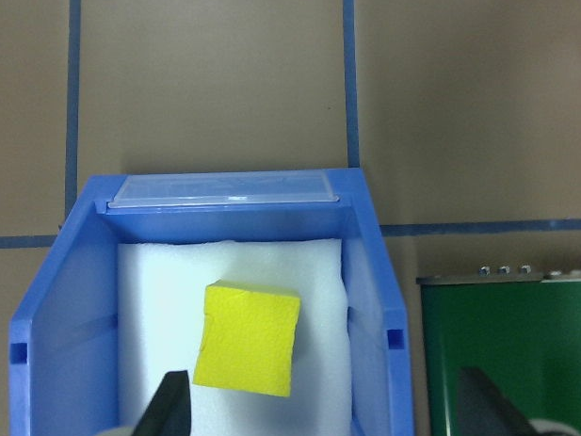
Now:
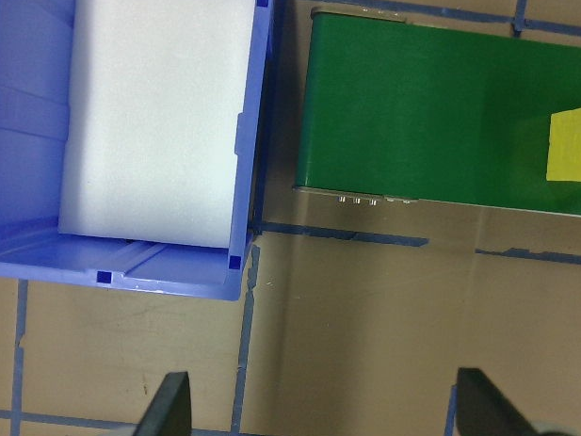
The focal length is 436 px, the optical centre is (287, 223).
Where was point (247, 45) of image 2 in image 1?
[334, 317]
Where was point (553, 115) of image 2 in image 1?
out of view
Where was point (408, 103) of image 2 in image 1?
[567, 382]
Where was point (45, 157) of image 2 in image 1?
out of view
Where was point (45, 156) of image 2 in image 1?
out of view
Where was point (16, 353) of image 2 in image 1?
out of view
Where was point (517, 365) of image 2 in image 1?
out of view
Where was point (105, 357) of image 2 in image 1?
out of view
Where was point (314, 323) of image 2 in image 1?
out of view
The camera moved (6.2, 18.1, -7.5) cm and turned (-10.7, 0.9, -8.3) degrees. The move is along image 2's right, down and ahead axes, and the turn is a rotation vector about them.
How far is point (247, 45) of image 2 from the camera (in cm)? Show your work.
Match in image 1: (334, 317)
Lens distortion: small
Corrected for the turn = (334, 317) rotated by (10.7, -0.9, 8.3) degrees = (318, 239)
Parallax in y = 239 - 45 = 194 px
Pixels from centre = 239 - 223 = 16 px
Depth = (focal length · move down - pixels from centre · move ahead) / parallax = (436 · 18.1 - 16 · (-7.5)) / 194 = (7891.6 - (-120)) / 194 = 8011.6 / 194 = 41.3 cm
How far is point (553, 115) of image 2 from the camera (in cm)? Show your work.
Match in image 1: out of view, so can't triangulate
Estimated depth ≈ 38.3 cm
